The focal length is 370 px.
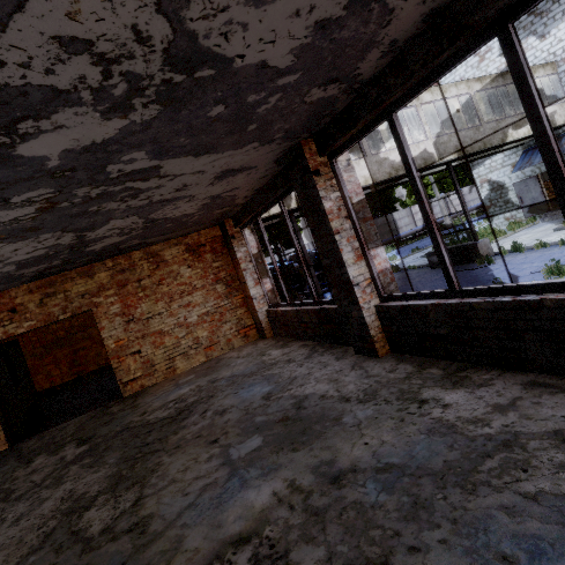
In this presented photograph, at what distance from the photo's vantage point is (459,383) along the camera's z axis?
3.81 meters

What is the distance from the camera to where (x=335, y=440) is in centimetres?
352

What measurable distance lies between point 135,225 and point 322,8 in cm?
499

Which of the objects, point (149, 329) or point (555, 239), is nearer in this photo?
point (149, 329)

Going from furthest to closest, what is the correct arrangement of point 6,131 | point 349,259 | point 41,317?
point 41,317, point 349,259, point 6,131

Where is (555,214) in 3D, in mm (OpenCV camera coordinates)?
(14515, -3698, 20696)

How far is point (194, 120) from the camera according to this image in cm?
327

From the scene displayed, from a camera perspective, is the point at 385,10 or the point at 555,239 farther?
the point at 555,239

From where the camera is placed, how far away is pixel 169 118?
120 inches

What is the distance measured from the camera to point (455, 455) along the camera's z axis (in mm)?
2779

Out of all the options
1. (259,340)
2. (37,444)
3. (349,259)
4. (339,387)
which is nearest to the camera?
(339,387)

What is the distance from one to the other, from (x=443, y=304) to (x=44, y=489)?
5446 millimetres

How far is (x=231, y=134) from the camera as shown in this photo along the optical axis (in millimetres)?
3920

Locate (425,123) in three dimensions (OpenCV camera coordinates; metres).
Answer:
(5.78, -6.52, 15.22)

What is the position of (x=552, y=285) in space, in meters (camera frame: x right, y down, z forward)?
(2.22, 0.02, 3.22)

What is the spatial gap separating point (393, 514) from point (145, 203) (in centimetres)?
471

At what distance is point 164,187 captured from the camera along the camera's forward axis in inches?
191

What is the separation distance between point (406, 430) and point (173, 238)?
7440 mm

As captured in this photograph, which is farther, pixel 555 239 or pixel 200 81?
pixel 555 239

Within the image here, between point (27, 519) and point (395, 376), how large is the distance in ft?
14.6

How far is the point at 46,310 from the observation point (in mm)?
8045

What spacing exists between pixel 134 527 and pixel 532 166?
83.1ft

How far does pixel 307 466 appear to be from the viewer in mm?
3260
